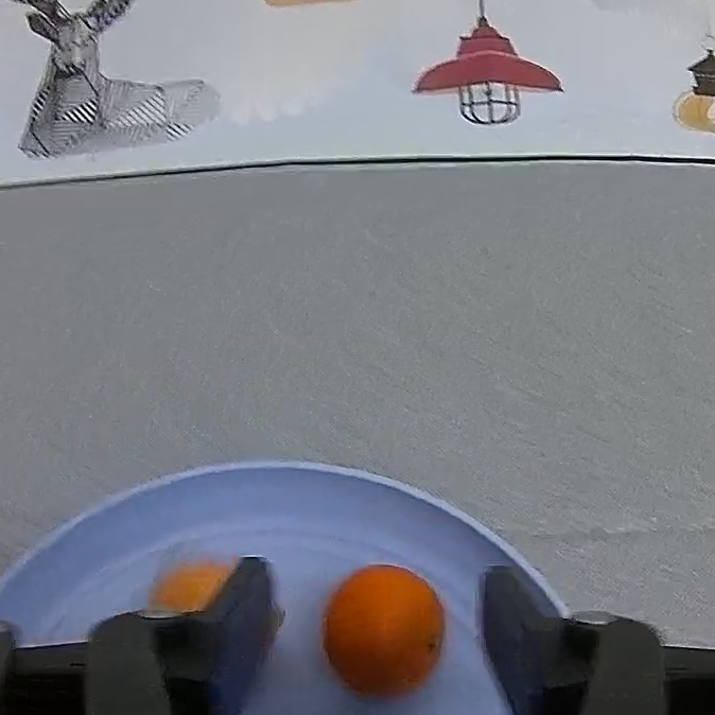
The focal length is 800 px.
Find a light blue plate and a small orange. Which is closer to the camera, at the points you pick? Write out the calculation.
Light blue plate: pixel (317, 524), depth ≈ 24.9 cm
Small orange: pixel (382, 634), depth ≈ 21.1 cm
Comparison: 21.1 < 24.9
Closer to the camera: small orange
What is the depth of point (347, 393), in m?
0.301
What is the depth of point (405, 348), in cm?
31.3
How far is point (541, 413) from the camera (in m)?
0.288
